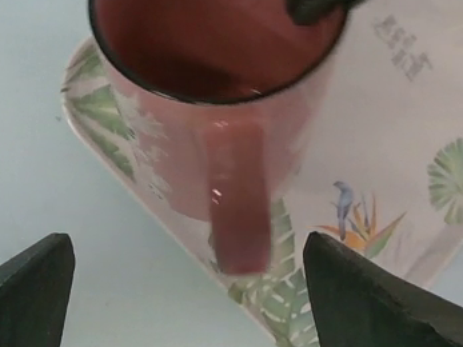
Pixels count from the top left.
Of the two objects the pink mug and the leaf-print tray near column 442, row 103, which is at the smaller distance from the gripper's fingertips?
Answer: the pink mug
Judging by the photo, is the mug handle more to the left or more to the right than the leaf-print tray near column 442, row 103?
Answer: left
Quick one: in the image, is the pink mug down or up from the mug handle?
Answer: up
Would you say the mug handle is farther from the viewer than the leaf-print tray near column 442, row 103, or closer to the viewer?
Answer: closer
